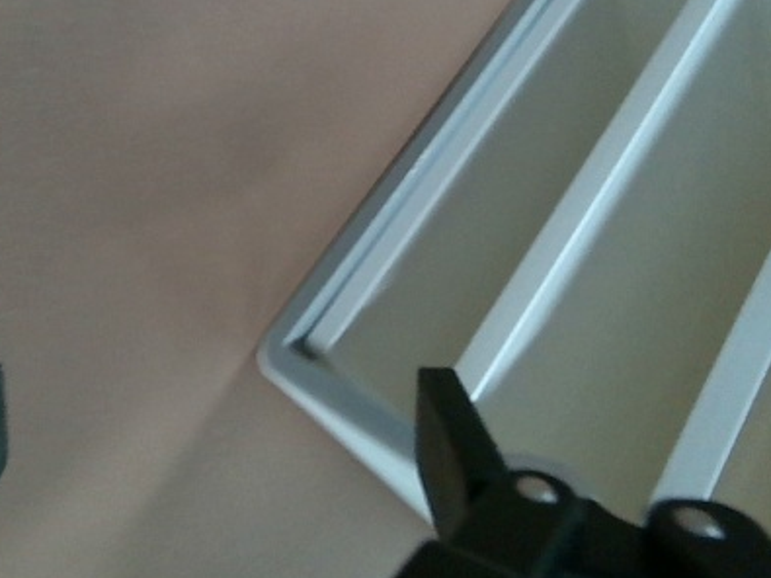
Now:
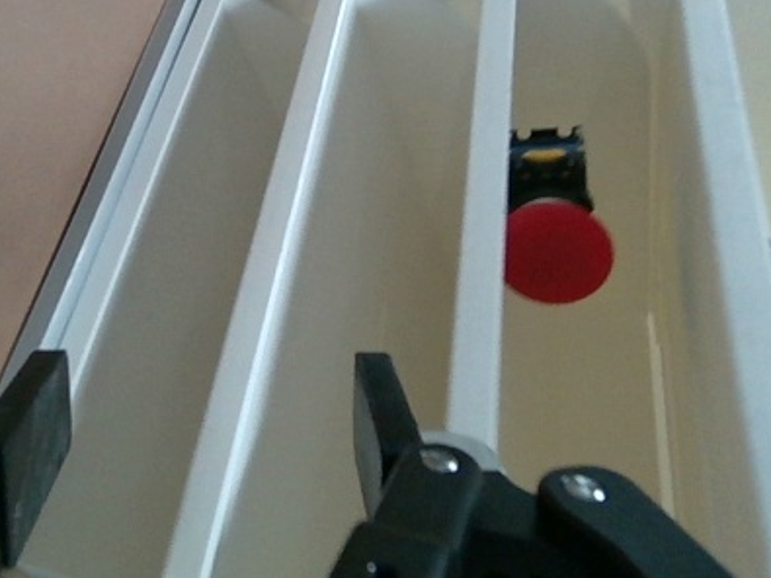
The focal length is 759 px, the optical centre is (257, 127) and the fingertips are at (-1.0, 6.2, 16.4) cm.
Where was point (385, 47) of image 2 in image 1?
[770, 29]
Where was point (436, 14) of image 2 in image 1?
out of view
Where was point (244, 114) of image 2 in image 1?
[602, 68]
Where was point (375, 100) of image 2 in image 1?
[744, 82]
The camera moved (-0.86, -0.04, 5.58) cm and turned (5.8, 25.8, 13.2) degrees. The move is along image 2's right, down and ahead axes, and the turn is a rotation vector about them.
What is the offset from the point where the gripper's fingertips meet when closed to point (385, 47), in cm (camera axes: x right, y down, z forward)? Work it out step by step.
In image 1: (770, 29)
Lens distortion: small, but the parallax is too slight for a reliable depth
Depth by eye: about 35.7 cm
Right of the camera = (x - centre x) * depth / focal length = (385 - 257) * 35.7 / 759 = 6.0 cm
Down from the camera = (y - centre y) * depth / focal length = (47 - 127) * 35.7 / 759 = -3.8 cm
From the fingertips = (right, down, depth) - fingertips = (6.0, -3.8, 35.7) - (-1.0, 6.2, 16.4) = (7.0, -10.0, 19.3) cm
Would closing now pinch that exact spot? no
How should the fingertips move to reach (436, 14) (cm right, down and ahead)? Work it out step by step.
In image 1: out of view, so can't triangulate
Depth by eye: about 34.5 cm
Right of the camera = (x - centre x) * depth / focal length = (436 - 257) * 34.5 / 759 = 8.1 cm
Down from the camera = (y - centre y) * depth / focal length = (14 - 127) * 34.5 / 759 = -5.1 cm
From the fingertips = (right, down, depth) - fingertips = (8.1, -5.1, 34.5) - (-1.0, 6.2, 16.4) = (9.1, -11.3, 18.1) cm
Would closing now pinch that exact spot? no
